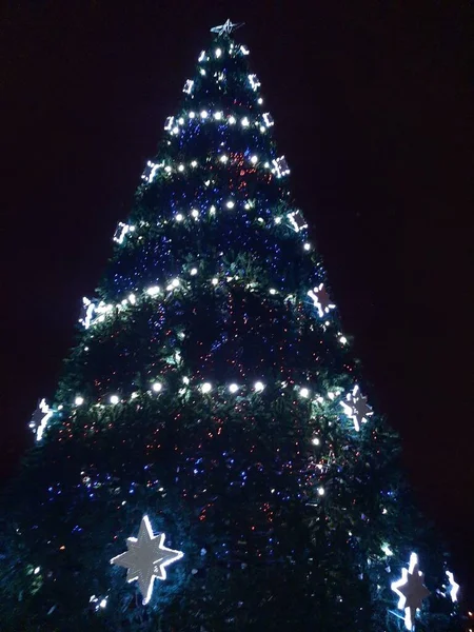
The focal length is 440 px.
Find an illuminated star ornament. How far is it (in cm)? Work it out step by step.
Position in the image: (146, 558)
Edge pixels: (143, 604), (147, 517)
Size in the image = √((147 − 143)² + (604 − 517)²) = 87 px
True size ≈ 85.0 cm
Distance = focal length × true size ÷ size in the image = 440 × 85.0 ÷ 87 = 429.9 cm
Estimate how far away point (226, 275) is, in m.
5.91
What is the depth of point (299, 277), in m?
6.25
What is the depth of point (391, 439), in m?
5.32
